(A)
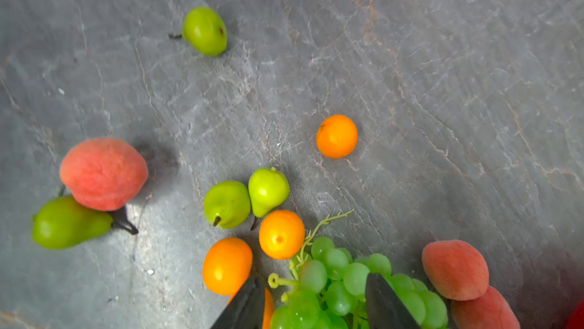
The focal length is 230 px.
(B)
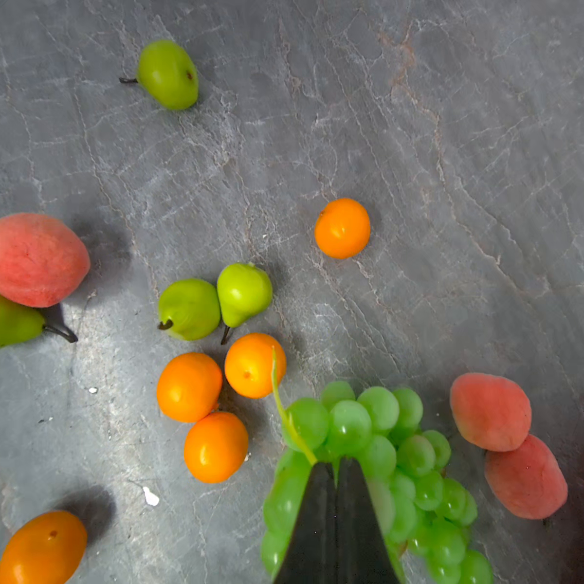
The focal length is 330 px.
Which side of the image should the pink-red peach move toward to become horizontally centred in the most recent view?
Right
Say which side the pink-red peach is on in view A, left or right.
Right
